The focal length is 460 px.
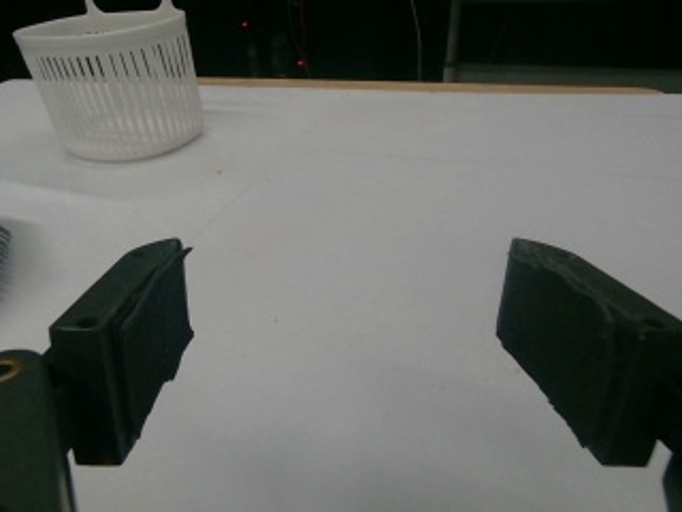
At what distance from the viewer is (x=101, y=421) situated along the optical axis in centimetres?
6.7

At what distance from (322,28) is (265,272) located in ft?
6.00

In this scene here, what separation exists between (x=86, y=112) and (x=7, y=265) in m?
0.14

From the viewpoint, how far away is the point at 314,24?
1833 mm

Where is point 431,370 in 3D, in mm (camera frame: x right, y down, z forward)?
(33, 43, 176)

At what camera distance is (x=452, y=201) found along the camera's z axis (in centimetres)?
27.5

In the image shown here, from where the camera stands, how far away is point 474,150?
331 mm

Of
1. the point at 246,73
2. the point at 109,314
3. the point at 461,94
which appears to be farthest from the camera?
the point at 246,73

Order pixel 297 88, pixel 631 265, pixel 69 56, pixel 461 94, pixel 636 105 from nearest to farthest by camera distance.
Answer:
pixel 631 265
pixel 69 56
pixel 636 105
pixel 461 94
pixel 297 88

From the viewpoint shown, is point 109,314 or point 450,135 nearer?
point 109,314

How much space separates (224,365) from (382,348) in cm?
6.3

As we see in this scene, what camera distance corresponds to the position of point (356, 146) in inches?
13.74

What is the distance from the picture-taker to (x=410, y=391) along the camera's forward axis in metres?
0.17

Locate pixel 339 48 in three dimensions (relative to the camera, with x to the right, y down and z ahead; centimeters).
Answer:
(-0.6, -81.6, 181.9)

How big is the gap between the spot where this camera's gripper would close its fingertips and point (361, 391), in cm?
7.1

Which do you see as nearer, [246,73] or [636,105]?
[636,105]

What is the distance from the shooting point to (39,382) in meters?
0.06

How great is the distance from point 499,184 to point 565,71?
4.999 feet

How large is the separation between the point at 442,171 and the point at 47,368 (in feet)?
0.90

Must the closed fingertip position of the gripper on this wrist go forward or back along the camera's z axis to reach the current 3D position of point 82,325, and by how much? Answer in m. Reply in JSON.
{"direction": "back", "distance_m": 0.048}

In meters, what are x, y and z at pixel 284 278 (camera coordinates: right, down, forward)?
(-0.028, 0.011, 0.225)

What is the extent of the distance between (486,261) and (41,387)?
202mm

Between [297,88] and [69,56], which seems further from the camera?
[297,88]

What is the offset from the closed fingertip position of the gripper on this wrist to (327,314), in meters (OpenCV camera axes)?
(-0.007, 0.019, 0.089)

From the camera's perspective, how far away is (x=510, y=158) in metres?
0.32

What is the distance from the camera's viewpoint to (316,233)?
25.5 cm

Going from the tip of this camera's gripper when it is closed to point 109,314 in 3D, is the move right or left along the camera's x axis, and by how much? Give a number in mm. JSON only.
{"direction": "left", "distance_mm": 35}
